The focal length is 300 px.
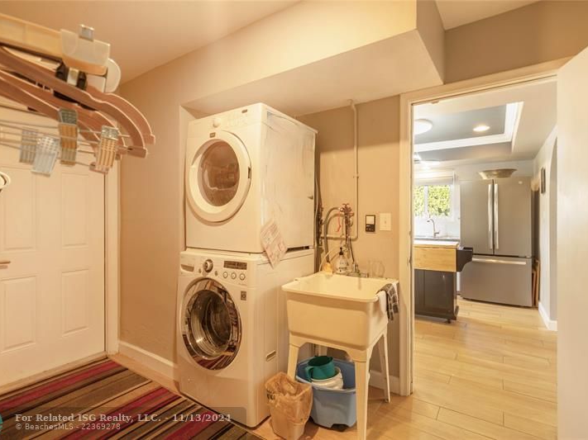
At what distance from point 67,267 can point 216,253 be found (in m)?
1.49

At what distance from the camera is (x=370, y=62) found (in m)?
1.62

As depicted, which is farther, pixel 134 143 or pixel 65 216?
pixel 65 216

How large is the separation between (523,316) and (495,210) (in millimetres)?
1460

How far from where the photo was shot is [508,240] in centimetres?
424

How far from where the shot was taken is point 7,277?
7.35ft

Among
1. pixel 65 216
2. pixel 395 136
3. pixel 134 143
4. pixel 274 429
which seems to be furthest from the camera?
pixel 65 216

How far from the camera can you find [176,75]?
2.32 metres

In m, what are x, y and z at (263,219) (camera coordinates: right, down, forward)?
(-0.18, 0.00, 1.81)

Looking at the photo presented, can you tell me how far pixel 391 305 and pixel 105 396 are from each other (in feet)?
6.65

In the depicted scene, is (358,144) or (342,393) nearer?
(342,393)

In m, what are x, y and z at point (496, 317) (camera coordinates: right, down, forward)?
(2.54, 1.23, 3.77)

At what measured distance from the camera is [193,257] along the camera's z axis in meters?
2.02

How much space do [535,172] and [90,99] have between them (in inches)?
223

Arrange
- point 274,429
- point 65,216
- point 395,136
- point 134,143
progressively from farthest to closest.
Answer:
point 65,216 > point 395,136 > point 274,429 > point 134,143

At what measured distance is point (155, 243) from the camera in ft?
8.24

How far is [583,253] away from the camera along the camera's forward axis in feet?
4.51

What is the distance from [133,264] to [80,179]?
2.75 ft

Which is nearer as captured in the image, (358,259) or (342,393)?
(342,393)

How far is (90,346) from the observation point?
2.69 meters

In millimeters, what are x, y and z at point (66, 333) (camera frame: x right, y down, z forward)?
(-1875, 936, 2551)

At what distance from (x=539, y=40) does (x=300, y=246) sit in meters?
1.83

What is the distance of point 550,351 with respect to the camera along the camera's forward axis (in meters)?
2.78
